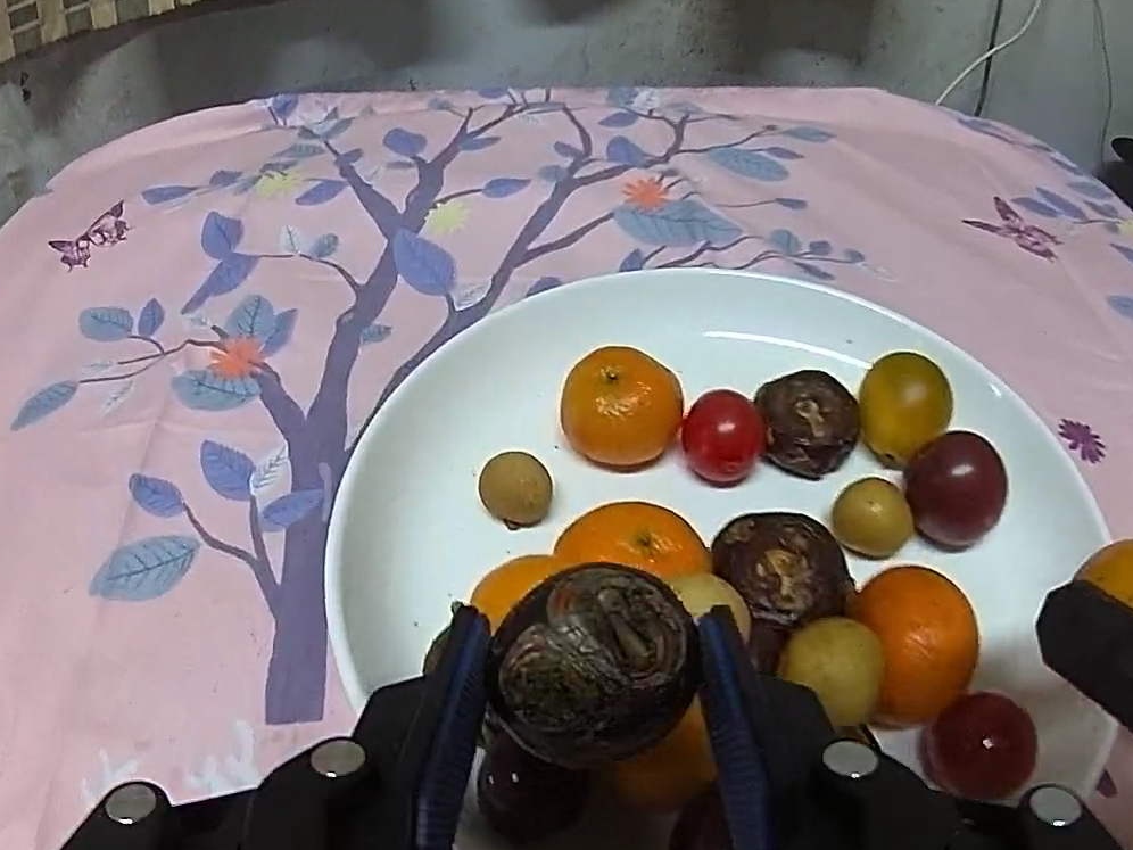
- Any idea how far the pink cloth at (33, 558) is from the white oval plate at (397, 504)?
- About 160 mm.
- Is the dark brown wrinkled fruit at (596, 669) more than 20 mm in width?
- Yep.
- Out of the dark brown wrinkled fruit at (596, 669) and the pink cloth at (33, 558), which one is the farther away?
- The pink cloth.
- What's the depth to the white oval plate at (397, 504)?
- About 217 mm.
